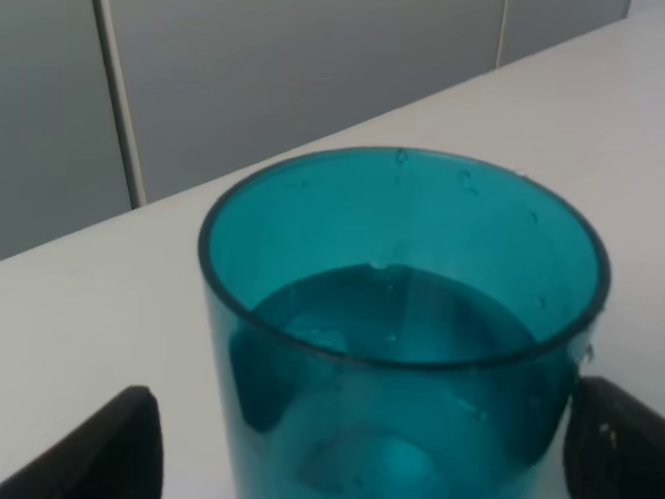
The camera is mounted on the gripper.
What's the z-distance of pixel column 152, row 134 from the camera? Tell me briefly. The camera is 17.2 in from pixel column 152, row 134.
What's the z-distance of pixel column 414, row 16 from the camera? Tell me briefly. The camera is 21.6 in from pixel column 414, row 16.
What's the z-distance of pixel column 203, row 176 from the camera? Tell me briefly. The camera is 18.8 in from pixel column 203, row 176.
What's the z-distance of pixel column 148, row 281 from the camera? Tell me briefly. The camera is 9.5 in from pixel column 148, row 281.
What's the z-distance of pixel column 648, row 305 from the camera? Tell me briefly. The camera is 9.6 in from pixel column 648, row 305.
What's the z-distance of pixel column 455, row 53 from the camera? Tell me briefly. The camera is 23.6 in from pixel column 455, row 53.
